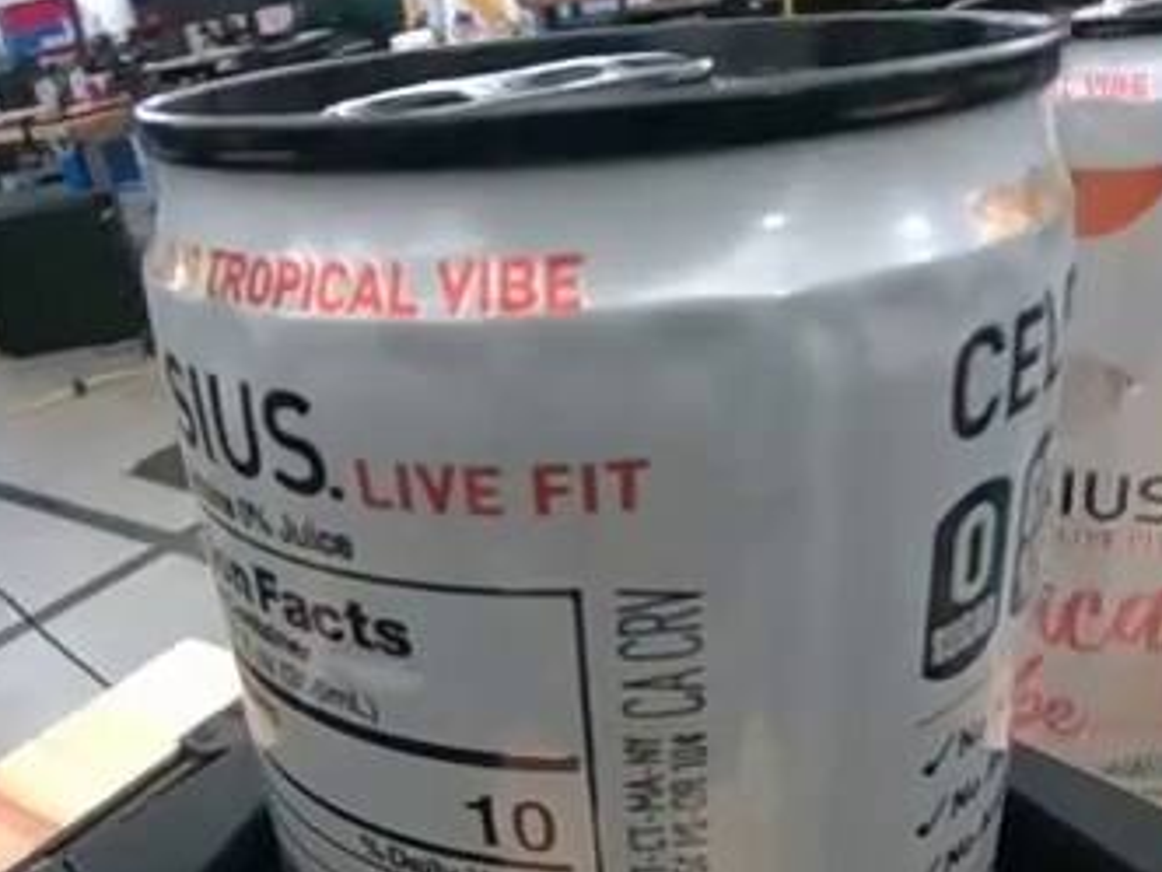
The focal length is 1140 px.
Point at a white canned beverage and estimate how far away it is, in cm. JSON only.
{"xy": [614, 288], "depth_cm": 4.7}
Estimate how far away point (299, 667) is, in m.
0.063
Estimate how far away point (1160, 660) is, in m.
0.156
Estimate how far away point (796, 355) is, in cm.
4.8
